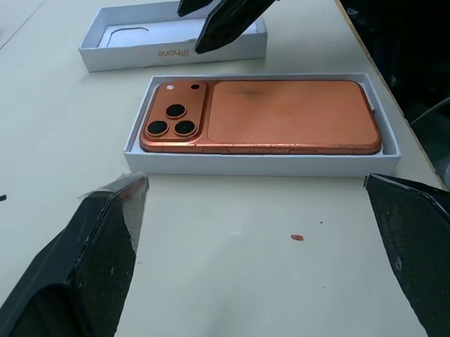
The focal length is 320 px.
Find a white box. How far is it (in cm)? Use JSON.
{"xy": [356, 166], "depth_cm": 20.1}
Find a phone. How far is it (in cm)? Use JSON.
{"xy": [259, 117], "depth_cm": 22.7}
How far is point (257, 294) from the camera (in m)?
0.16
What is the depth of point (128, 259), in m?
0.08
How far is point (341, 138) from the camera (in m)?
0.21
